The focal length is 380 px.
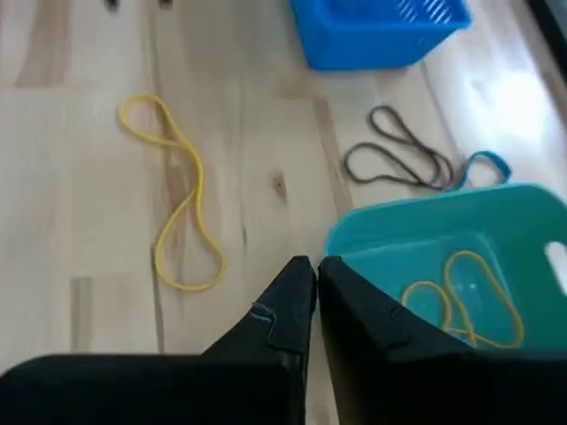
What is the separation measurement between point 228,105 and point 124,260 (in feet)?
0.408

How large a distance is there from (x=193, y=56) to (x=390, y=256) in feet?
0.648

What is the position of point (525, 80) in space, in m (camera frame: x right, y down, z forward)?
(0.210, -0.115, 0.330)

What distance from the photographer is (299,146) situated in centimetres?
26.7

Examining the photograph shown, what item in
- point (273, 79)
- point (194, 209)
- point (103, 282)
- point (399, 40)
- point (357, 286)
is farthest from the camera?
point (273, 79)

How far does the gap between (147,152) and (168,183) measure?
25mm

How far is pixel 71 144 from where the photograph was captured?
0.779ft

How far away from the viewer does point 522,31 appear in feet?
1.157

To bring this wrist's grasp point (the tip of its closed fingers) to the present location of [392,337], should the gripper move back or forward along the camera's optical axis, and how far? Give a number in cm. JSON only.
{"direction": "back", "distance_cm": 4.6}

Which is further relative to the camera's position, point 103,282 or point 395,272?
point 395,272

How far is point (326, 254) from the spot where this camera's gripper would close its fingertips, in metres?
0.073

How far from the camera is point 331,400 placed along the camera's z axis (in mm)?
215

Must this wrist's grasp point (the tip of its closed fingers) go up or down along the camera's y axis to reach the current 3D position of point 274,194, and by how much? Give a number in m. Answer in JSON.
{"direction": "up", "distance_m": 0.030}

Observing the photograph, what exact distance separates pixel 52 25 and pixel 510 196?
1.048 feet

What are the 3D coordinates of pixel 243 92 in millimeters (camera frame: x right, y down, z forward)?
(-28, -86, 274)

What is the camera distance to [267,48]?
0.291m

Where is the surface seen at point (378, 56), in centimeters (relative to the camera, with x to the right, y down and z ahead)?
(7.0, -11.5, 28.1)

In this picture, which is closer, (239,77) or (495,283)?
(495,283)

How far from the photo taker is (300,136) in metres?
0.270

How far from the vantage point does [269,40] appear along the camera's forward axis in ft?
0.965

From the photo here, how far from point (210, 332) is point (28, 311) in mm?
96

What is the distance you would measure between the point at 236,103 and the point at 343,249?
0.126 m

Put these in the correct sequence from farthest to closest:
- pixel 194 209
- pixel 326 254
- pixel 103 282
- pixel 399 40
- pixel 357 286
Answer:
pixel 399 40 → pixel 194 209 → pixel 103 282 → pixel 326 254 → pixel 357 286

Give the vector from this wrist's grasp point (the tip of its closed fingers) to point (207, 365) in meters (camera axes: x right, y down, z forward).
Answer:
(-0.017, -0.004, -0.075)

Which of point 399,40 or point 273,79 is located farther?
point 273,79

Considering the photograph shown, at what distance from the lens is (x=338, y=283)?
8.6 cm

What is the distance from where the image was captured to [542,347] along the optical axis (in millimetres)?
232
